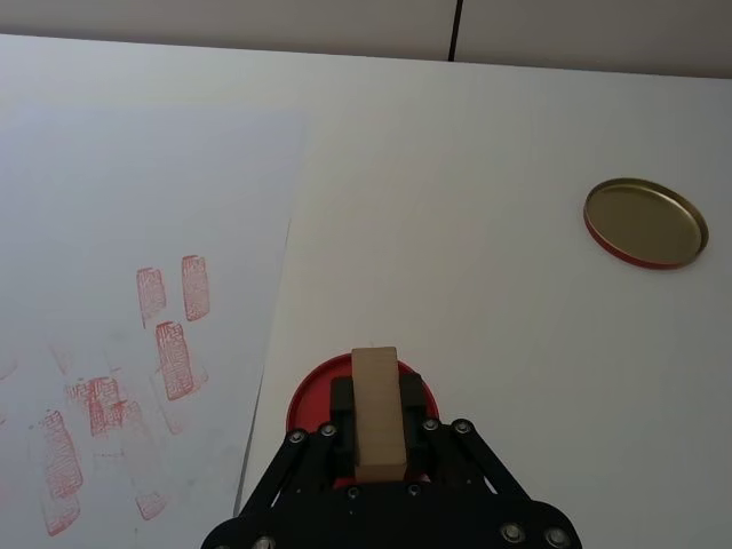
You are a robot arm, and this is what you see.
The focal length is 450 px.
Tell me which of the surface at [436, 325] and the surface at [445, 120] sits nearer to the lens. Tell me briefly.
The nearer one is the surface at [436, 325].
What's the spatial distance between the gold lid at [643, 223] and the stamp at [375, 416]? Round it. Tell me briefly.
~8 inches
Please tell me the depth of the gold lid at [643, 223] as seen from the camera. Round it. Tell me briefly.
Somewhere near 10 inches.
